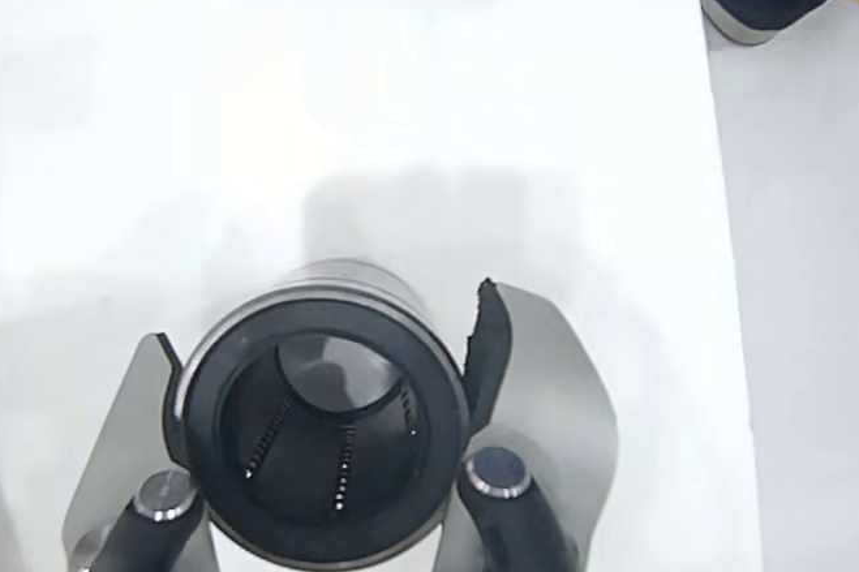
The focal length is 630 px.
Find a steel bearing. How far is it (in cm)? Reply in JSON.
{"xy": [322, 456], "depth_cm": 12.8}
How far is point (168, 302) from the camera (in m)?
0.176
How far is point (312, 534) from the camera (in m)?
0.103
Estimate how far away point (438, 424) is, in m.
0.099
